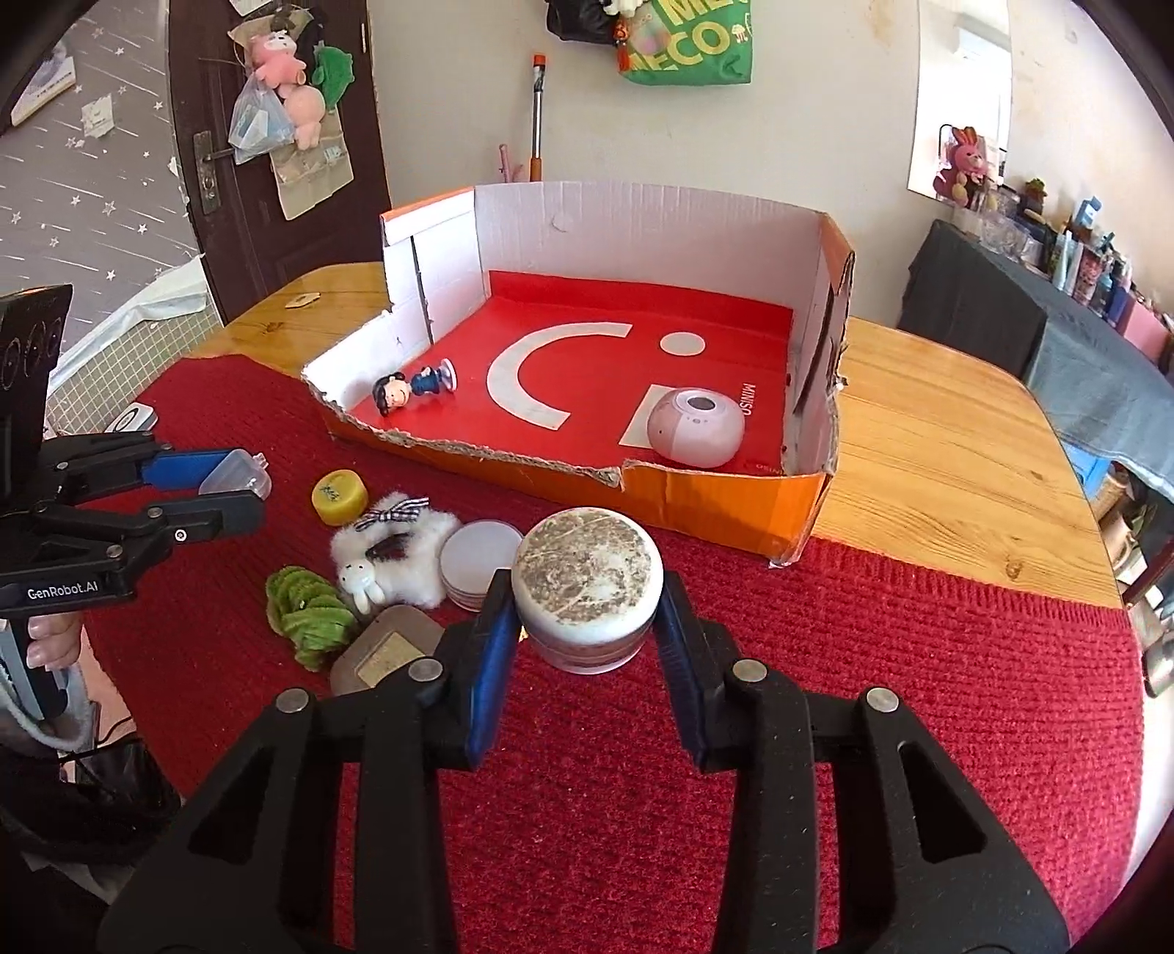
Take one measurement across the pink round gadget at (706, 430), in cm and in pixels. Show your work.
Real size ≈ 4.5 cm
Edge pixels: (651, 412), (741, 442)
Size in pixels = √((741 - 651)² + (442 - 412)²) = 95 px
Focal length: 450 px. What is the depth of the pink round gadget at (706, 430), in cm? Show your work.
Distance from the camera = focal length × real size / size in pixels = 450 × 4.5 / 95 = 21.3 cm
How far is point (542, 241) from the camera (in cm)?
33.5
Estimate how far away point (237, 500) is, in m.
0.137
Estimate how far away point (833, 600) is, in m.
0.163
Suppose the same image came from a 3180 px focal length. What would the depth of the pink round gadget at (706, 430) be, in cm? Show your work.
Distance from the camera = focal length × real size / size in pixels = 3180 × 4.5 / 95 = 150.6 cm
